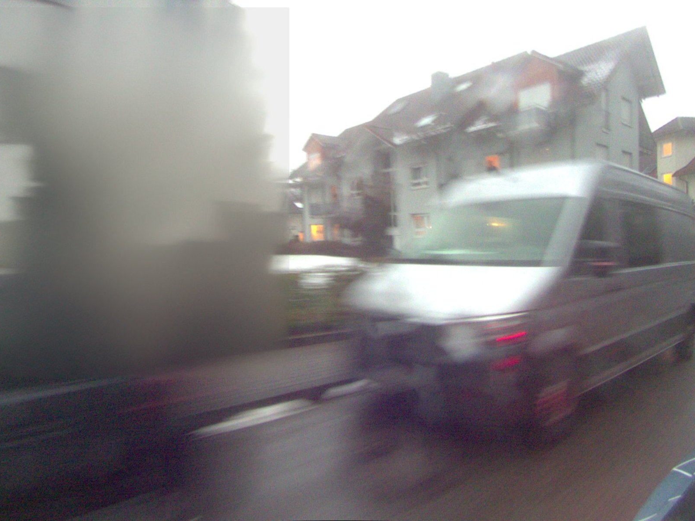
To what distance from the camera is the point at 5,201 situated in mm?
7998

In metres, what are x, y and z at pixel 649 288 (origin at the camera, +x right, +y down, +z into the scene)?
(3.54, 0.32, 5.12)

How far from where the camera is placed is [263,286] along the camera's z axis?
680 cm

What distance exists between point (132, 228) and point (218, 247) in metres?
1.98

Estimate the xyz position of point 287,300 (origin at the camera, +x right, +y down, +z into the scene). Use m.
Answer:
(-0.93, 0.59, 6.69)

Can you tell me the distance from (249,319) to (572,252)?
13.1 ft

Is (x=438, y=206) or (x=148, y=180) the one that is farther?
(x=148, y=180)

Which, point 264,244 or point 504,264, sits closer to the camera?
point 504,264

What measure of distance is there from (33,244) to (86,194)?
134cm

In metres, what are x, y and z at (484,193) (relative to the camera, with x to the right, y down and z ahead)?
(1.52, -0.71, 4.81)

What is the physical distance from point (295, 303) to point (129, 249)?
4823 mm

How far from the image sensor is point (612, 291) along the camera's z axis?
4.25 metres

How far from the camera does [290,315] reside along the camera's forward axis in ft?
20.9

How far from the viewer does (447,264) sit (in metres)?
4.01

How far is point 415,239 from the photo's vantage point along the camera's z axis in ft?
16.8

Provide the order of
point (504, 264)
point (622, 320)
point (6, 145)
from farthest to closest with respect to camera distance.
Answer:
point (6, 145) → point (622, 320) → point (504, 264)

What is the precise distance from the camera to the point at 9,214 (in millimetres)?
8035

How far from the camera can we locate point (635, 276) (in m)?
4.60

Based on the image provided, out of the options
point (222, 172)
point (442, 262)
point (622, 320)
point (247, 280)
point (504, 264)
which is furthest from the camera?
point (222, 172)

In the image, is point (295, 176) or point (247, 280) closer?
point (247, 280)

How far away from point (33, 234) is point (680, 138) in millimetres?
50185

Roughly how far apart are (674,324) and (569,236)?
10.5 ft

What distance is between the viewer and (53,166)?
333 inches
